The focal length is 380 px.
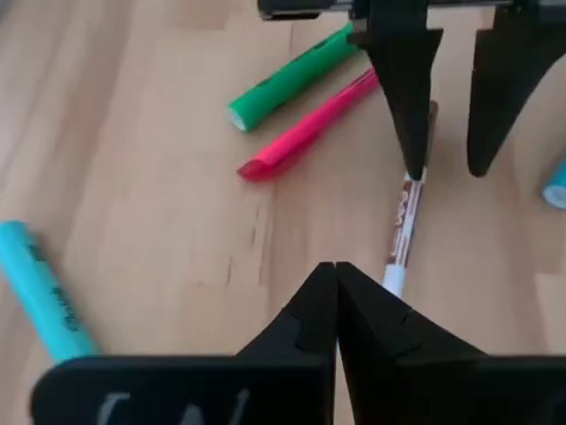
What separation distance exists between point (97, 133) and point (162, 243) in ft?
0.288

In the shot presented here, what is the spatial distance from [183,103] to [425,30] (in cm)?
15.5

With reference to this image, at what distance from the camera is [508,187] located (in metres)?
0.211

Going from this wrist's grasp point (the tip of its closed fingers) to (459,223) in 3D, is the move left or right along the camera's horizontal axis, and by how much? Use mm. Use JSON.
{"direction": "right", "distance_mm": 81}

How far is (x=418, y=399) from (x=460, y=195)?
7.32 inches

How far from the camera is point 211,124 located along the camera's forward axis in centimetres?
24.0

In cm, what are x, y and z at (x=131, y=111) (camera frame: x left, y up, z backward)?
(9.6, 6.4, -24.7)

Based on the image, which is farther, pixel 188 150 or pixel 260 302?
pixel 188 150

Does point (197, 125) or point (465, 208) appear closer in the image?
point (465, 208)

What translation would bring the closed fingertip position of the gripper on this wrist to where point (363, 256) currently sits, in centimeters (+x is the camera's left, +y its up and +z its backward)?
(-2.7, -0.3, -9.2)

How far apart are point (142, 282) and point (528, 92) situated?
0.685 ft

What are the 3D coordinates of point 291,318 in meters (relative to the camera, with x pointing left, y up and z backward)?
(-0.002, -0.020, -0.072)

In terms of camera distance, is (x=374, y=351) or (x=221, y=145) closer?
(x=374, y=351)

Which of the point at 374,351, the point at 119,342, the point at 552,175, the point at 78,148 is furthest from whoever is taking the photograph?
the point at 78,148

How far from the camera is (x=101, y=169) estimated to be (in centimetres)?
23.1

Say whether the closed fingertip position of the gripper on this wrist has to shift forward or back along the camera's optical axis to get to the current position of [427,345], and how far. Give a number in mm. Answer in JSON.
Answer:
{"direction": "back", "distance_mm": 49}

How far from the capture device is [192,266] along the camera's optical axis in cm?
20.5

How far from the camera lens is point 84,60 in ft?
0.873

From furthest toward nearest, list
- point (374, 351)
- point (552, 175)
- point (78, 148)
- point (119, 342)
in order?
point (78, 148) > point (552, 175) > point (119, 342) > point (374, 351)

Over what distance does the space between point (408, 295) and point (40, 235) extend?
0.661 ft

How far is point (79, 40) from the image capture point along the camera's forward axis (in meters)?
0.273

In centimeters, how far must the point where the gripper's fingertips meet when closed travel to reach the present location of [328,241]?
9.7

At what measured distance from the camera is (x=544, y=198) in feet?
0.680

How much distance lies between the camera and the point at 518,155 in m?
0.219

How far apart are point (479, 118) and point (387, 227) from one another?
7.1 cm

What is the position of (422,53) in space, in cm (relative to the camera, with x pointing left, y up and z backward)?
(-5.9, 6.7, -15.8)

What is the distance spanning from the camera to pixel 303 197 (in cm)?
21.7
